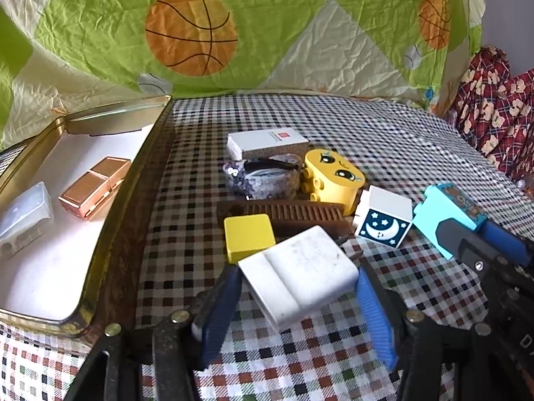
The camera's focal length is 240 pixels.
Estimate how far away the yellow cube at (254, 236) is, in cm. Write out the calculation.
Actual size ≈ 2.9 cm
Opposite edges: (226, 241), (273, 234)
Apparent size = sqrt((273 - 226)^2 + (241 - 234)^2) = 48 px
Distance from the camera = focal length * actual size / apparent size = 240 * 2.9 / 48 = 14.5 cm
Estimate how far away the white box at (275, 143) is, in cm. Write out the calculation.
Actual size ≈ 8.4 cm
Opposite edges: (226, 145), (308, 142)
Apparent size = sqrt((308 - 226)^2 + (145 - 142)^2) = 82 px
Distance from the camera = focal length * actual size / apparent size = 240 * 8.4 / 82 = 24.6 cm
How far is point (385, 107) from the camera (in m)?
0.481
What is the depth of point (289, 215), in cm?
17.4
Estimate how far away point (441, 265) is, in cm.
17.5
